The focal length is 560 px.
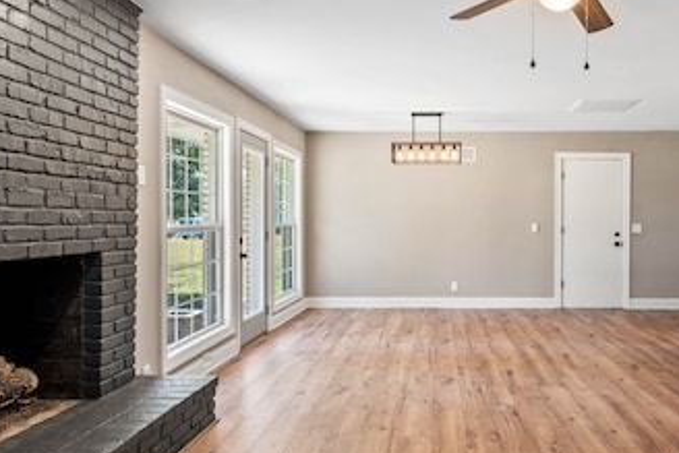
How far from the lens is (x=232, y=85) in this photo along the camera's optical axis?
17.1ft

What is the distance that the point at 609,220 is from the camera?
23.2 feet

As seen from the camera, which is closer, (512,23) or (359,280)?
(512,23)

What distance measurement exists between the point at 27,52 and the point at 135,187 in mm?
1011

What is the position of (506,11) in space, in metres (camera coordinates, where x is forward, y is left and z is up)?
(3.17, -0.99, 1.26)

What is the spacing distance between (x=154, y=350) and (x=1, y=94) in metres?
1.90

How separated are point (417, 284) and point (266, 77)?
3758 mm

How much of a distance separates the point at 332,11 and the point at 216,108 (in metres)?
1.79

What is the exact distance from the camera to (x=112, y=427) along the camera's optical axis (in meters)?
2.71

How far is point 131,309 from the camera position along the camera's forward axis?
343cm

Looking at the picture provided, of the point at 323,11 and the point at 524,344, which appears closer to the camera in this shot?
the point at 323,11

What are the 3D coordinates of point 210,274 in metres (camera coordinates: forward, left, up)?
(4.98, 1.02, -0.40)

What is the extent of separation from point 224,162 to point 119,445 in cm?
295

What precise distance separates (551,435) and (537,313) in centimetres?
413

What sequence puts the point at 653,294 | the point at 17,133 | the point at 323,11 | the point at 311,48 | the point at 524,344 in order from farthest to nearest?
the point at 653,294, the point at 524,344, the point at 311,48, the point at 323,11, the point at 17,133

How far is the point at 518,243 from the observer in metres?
7.32

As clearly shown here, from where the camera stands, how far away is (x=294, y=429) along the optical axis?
130 inches

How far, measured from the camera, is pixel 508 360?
465 centimetres

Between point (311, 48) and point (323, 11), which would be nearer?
point (323, 11)

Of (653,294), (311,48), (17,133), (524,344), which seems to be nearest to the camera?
(17,133)

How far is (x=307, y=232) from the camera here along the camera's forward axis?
7.83 metres

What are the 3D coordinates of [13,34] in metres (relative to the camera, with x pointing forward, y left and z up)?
(2.60, 1.30, 0.79)

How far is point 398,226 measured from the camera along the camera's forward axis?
765 cm
